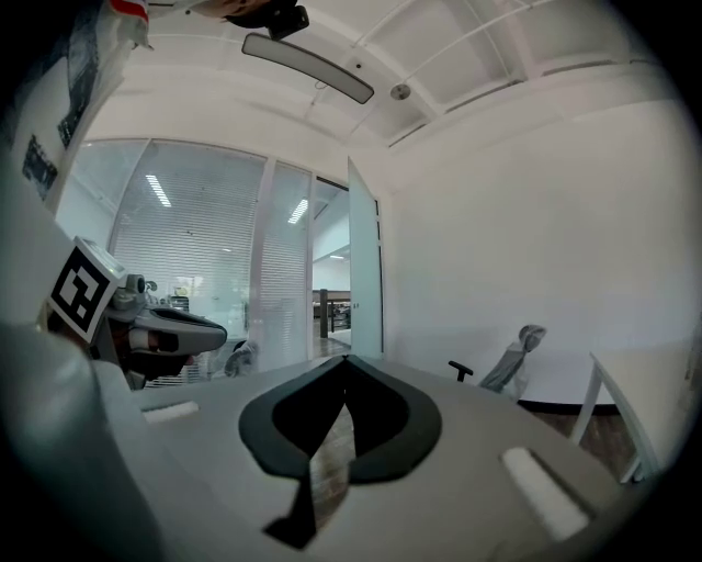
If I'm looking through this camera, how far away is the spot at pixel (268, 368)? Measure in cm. ~104.7 centimetres.
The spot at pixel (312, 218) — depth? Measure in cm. ~138.1 centimetres.
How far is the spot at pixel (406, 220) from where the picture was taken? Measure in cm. ~186.8 centimetres.
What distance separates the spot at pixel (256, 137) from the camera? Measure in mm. ~1089 millimetres.
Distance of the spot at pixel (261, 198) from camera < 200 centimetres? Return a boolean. True
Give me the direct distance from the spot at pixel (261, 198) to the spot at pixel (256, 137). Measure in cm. ~63.7 centimetres.
